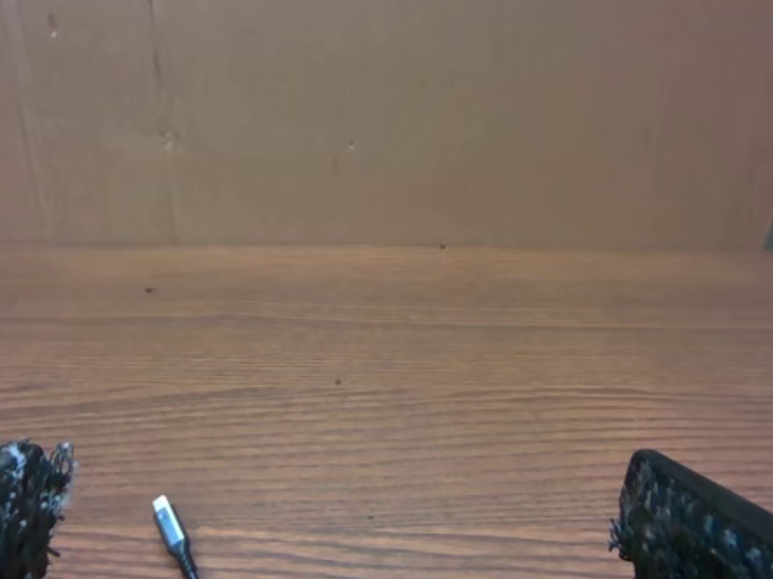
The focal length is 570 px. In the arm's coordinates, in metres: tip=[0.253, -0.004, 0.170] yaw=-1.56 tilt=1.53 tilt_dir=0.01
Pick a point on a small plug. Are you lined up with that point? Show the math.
Small plug: pixel (175, 541)
Going straight down, the gripper lands: below the picture
Offset right in the picture ≈ -0.086 m
Offset up in the picture ≈ 0.125 m
Picture right, in the arm's axes = (cos(yaw), sin(yaw)) = (cos(-1.56), sin(-1.56)) = (0.011, -1.000)
Picture up, in the arm's axes = (-sin(yaw), cos(yaw)) = (1.000, 0.011)
Move = offset right × picture right + offset up × picture up = -0.086 × (0.011, -1.000) + 0.125 × (1.000, 0.011) = (0.124, 0.087) m
Goal = tip + move = (0.253, -0.004) + (0.124, 0.087) = (0.377, 0.083) m
Distance to move = √(0.124² + 0.087²) = 0.151 m
Lined up (within 0.02 m)? 0.151 ≥ 0.02, so no
